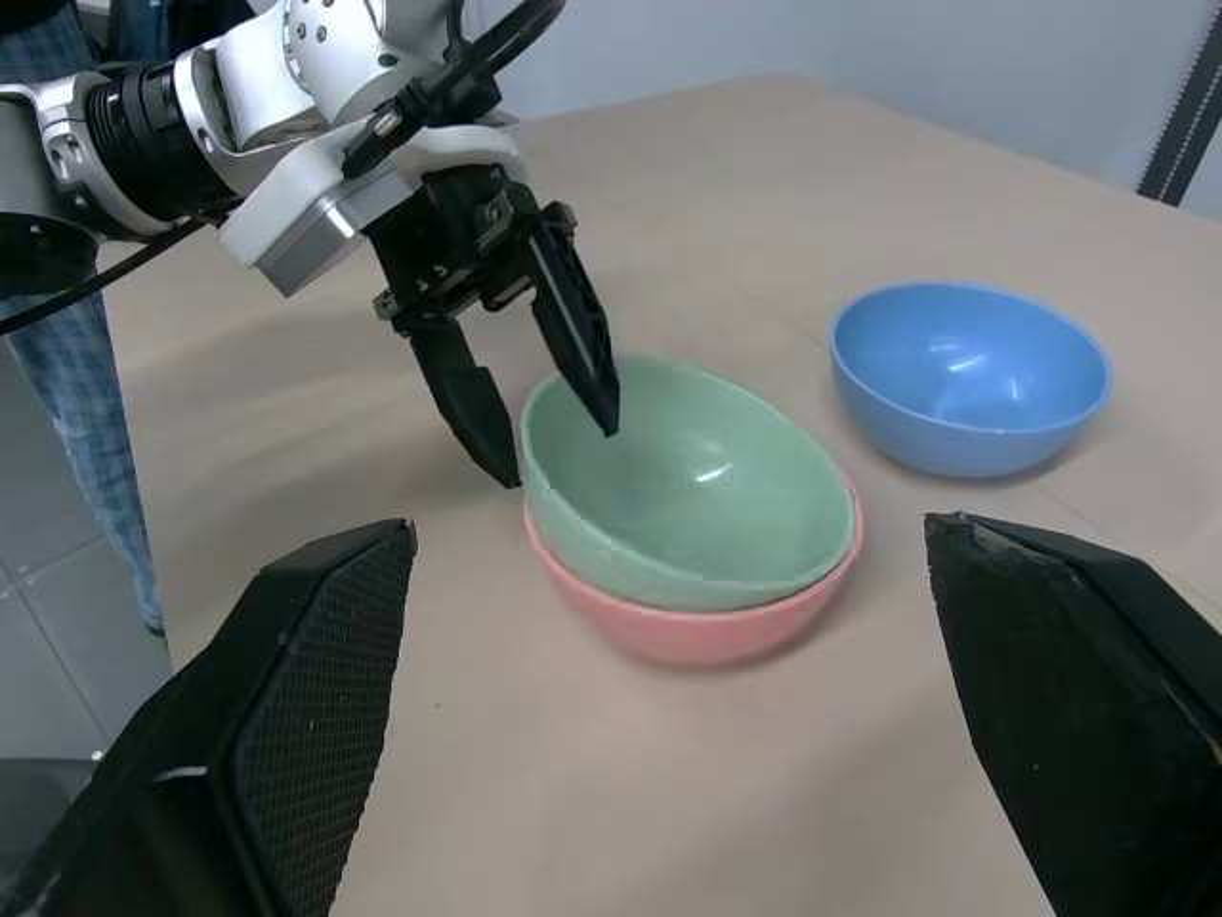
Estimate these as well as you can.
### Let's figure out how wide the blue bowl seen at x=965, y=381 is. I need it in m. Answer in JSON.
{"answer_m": 0.127}

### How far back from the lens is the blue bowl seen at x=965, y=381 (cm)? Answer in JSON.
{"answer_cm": 41.1}

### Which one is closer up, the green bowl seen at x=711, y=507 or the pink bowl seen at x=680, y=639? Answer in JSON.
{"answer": "pink bowl"}

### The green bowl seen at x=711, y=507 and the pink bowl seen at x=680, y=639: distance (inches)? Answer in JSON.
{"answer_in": 3.5}

